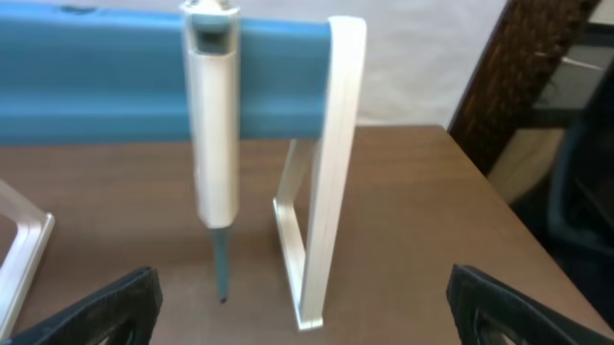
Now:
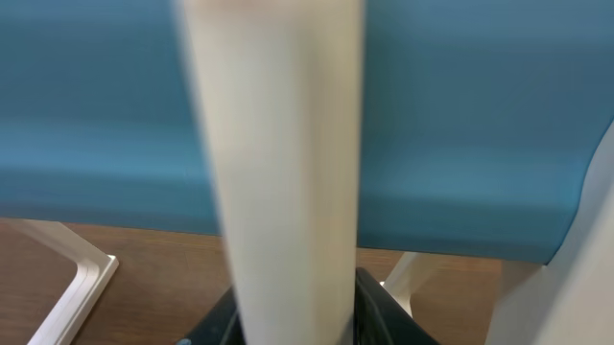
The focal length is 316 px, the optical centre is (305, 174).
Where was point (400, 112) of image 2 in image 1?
[260, 82]
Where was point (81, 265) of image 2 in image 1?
[21, 224]
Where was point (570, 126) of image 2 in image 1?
[322, 84]
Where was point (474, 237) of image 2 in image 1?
[297, 132]
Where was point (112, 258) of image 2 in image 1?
[49, 216]
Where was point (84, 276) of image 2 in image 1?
[29, 234]
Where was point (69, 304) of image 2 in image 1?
[22, 256]
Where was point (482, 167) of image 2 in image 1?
[295, 102]
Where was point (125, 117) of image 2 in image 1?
[134, 89]
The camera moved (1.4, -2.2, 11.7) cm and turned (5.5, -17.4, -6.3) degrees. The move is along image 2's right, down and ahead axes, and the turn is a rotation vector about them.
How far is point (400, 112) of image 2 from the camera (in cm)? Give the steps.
Match in image 1: (260, 82)
Lens distortion: small
With the camera's turn undone = (260, 82) rotated by (-5.5, 17.4, 6.3) degrees = (365, 115)
Shift in x = 365 − 400 = -35 px
Pixels from centre = 365 − 305 = 60 px
Depth = (focal length × move right − pixels from centre × move ahead) ÷ shift = (316 × 1.4 − 60 × 11.7) ÷ (-35) = (442.4 − 702) ÷ (-35) = -259.6 ÷ (-35) = 7.4 cm
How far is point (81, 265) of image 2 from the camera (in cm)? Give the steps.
Match in image 1: (21, 224)
Lens distortion: small
With the camera's turn undone = (21, 224) rotated by (-5.5, 17.4, 6.3) degrees = (154, 222)
Shift in x = 154 − 81 = 73 px
Pixels from centre = 154 − 305 = -151 px
Depth = (focal length × move right − pixels from centre × move ahead) ÷ shift = (316 × 1.4 − (-151) × 11.7) ÷ 73 = (442.4 − (-1766.7)) ÷ 73 = 2209.1 ÷ 73 = 30.3 cm
